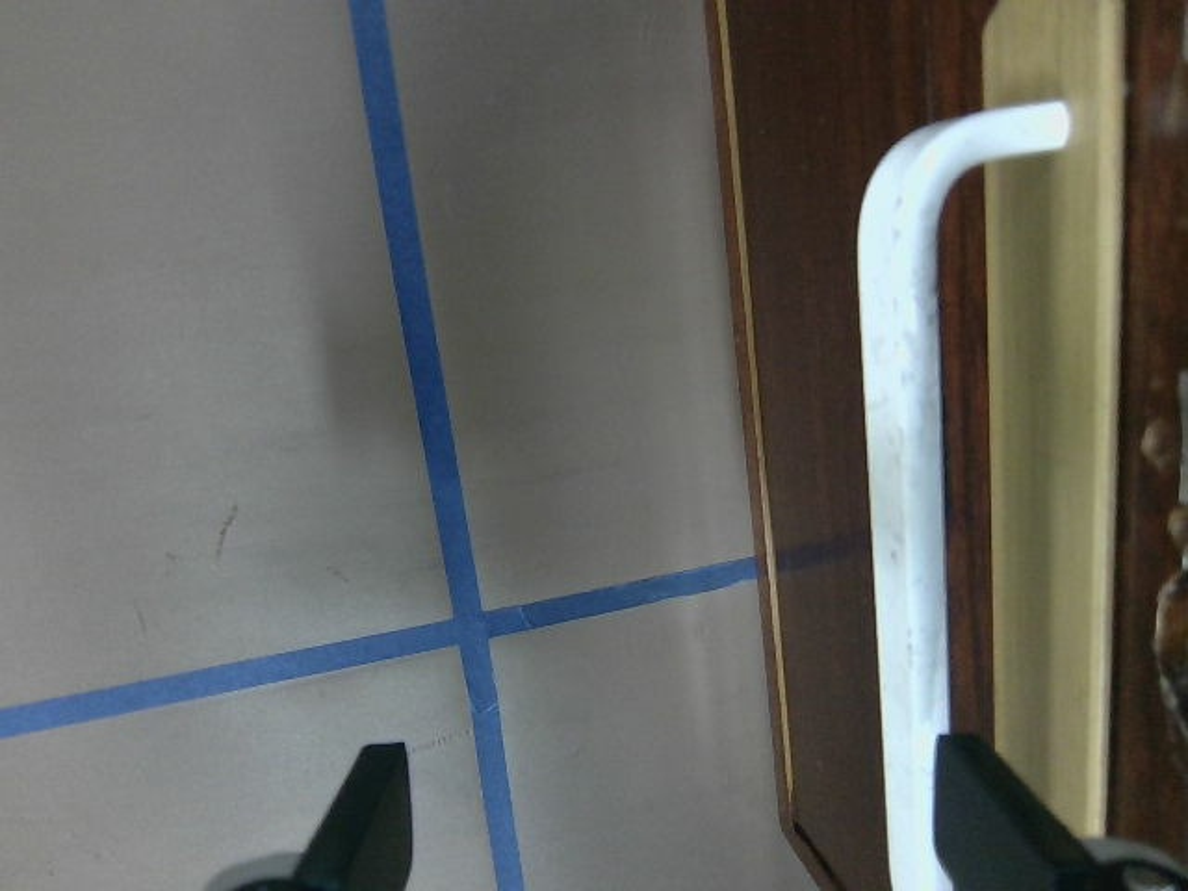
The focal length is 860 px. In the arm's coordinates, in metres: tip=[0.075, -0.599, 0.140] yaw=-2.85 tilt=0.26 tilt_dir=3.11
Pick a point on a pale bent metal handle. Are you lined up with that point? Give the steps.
Pale bent metal handle: pixel (910, 186)
Going straight down, the gripper lands at: (533, 536)
Offset right in the image ≈ 0.037 m
Offset up in the image ≈ 0.101 m
Image right, in the arm's axes = (cos(yaw), sin(yaw)) = (cos(-2.85), sin(-2.85)) = (-0.958, -0.287)
Image up, in the arm's axes = (-sin(yaw), cos(yaw)) = (0.287, -0.958)
Move = offset right × image right + offset up × image up = 0.037 × (-0.958, -0.287) + 0.101 × (0.287, -0.958) = (-0.006, -0.107) m
New position = tip + move = (0.075, -0.599) + (-0.006, -0.107) = (0.069, -0.706) m
Length of the move = √((-0.006)² + (-0.107)²) = 0.107 m
Lined up (within 0.02 m)? 0.107 ≥ 0.02, so no
